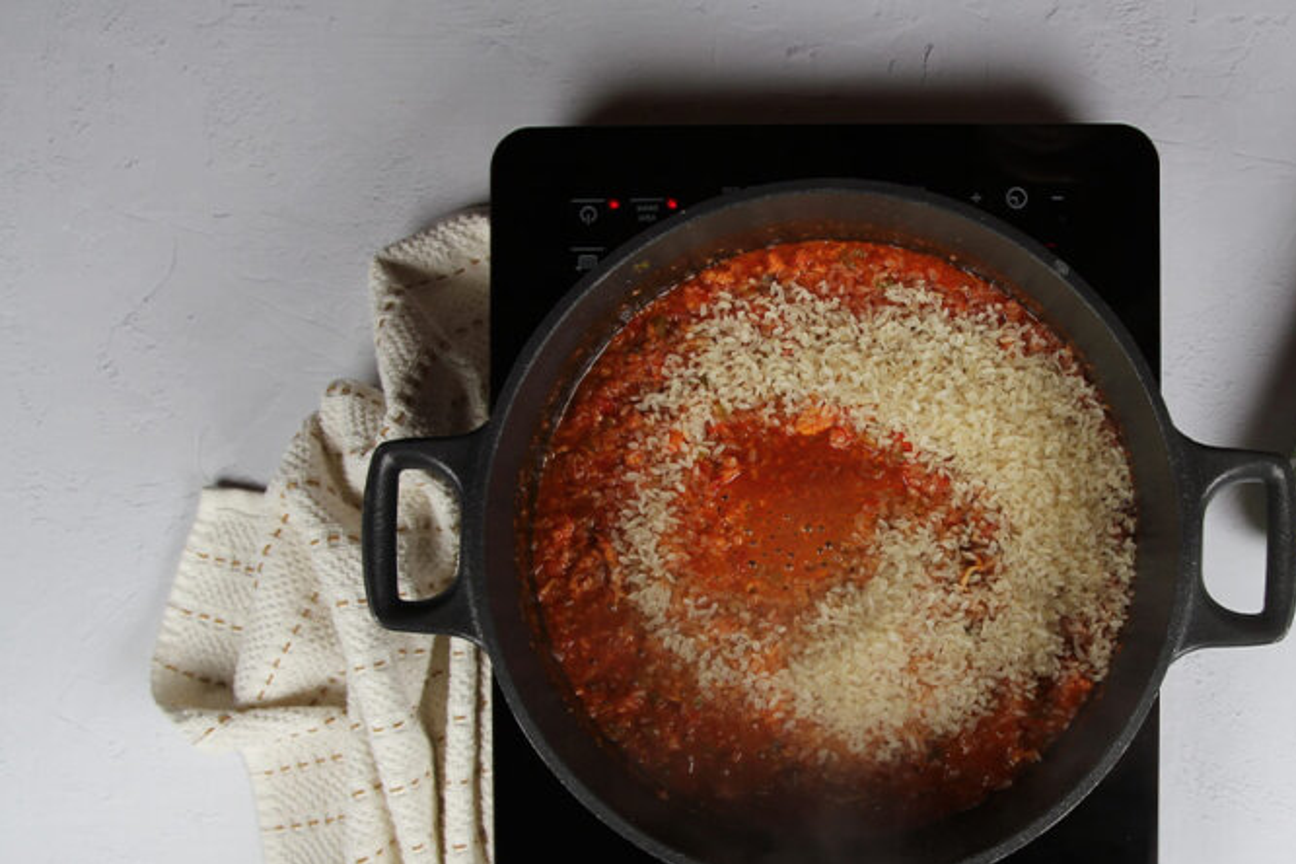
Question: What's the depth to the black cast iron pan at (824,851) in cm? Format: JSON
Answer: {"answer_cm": 59.8}

